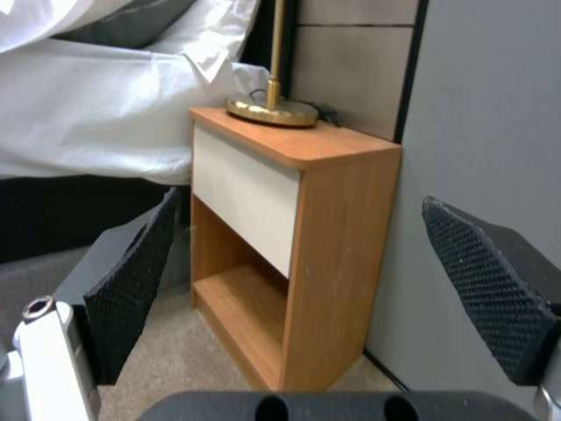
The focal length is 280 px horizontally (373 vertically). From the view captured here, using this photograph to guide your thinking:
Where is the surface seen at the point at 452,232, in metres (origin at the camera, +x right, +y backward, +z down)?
(0.062, -0.104, 0.006)

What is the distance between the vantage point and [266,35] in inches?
32.41

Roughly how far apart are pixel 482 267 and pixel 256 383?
0.583 m

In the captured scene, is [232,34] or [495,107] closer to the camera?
[495,107]

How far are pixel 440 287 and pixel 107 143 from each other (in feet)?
2.387

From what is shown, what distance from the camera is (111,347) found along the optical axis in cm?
7.7

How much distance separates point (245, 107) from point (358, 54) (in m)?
0.297

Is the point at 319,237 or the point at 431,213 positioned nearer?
the point at 431,213

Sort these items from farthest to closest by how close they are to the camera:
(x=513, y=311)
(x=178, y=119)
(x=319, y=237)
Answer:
(x=178, y=119)
(x=319, y=237)
(x=513, y=311)

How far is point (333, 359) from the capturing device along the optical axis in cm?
63.1

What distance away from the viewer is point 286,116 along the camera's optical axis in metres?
0.574

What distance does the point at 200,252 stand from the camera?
0.768 m

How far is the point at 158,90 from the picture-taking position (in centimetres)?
62.2

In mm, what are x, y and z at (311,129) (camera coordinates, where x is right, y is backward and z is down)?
(62, -616, -129)

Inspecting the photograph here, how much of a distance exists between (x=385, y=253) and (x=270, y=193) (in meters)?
0.349

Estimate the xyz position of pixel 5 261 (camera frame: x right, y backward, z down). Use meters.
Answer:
(-0.539, -0.548, 0.076)

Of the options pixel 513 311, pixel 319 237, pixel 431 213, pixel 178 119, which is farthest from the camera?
pixel 178 119

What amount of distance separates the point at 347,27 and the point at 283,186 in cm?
42.0

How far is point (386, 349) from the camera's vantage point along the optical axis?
27.71 inches

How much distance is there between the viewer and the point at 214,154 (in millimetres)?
599

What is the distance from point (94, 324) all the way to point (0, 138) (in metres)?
0.609

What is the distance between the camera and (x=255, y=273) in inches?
33.29

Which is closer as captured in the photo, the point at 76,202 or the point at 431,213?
the point at 431,213
